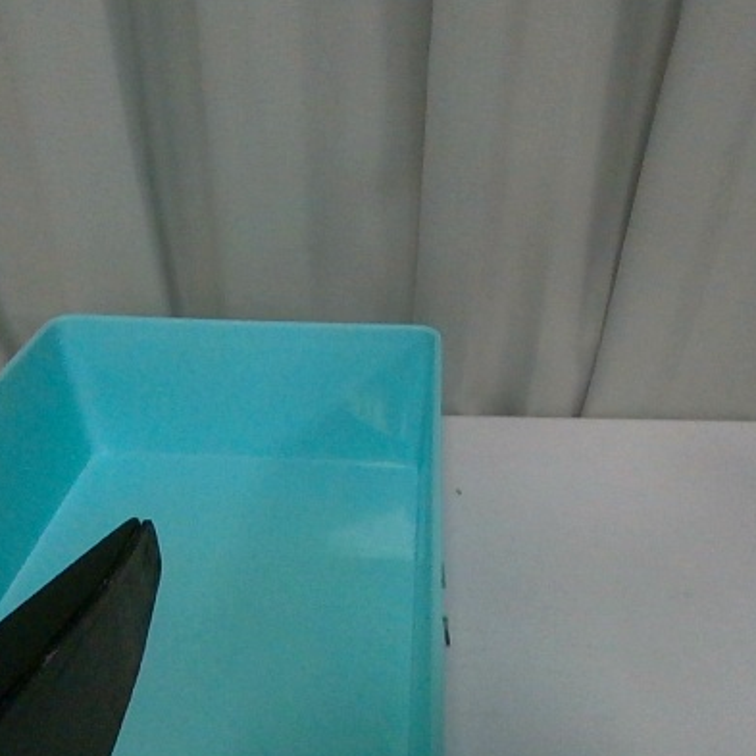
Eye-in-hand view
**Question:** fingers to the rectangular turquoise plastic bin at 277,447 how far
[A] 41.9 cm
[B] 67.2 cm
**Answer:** A

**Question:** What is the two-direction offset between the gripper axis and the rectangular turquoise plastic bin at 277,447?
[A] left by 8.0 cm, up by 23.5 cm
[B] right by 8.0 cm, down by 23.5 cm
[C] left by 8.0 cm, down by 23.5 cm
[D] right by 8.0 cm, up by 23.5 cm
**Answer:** C

